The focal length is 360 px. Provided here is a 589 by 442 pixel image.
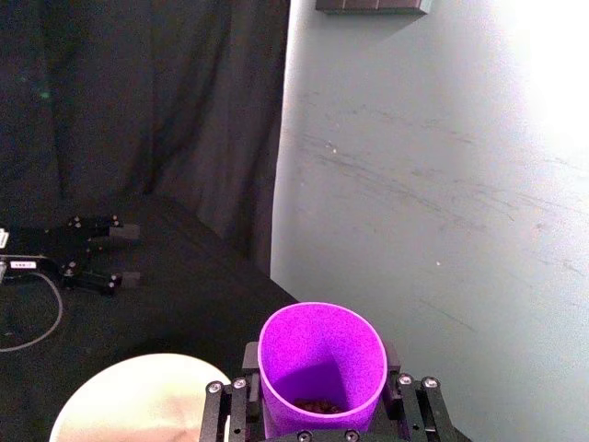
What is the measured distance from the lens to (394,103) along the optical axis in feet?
2.394

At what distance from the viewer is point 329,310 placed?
15.6cm

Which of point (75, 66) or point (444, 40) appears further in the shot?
point (75, 66)

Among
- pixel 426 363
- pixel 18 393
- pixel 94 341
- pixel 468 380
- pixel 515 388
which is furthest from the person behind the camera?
pixel 426 363

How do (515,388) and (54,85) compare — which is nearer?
(515,388)

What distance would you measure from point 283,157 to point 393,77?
1.223 feet

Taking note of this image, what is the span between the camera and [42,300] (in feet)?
1.552

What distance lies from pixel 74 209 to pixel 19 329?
39.3 cm

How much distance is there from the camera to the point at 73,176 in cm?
78.1

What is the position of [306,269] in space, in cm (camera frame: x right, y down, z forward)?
(3.6, 13.1, 99.6)

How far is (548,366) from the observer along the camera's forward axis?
1.930 feet

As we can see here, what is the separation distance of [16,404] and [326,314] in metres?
0.358

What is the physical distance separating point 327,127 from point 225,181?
1.015 feet

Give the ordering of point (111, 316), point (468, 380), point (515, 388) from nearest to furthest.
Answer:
point (111, 316) < point (515, 388) < point (468, 380)

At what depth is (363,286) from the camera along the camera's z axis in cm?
85.5

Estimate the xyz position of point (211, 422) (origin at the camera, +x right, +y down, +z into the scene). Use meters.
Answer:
(-0.028, 0.069, 0.123)

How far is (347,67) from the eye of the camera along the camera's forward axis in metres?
0.805

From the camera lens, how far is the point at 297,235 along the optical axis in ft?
3.291

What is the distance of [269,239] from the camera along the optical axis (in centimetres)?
94.9

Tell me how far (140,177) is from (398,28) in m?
0.658

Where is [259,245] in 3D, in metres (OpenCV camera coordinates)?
(-0.091, 0.062, 0.949)

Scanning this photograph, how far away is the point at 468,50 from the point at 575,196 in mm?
293

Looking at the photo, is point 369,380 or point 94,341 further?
point 94,341
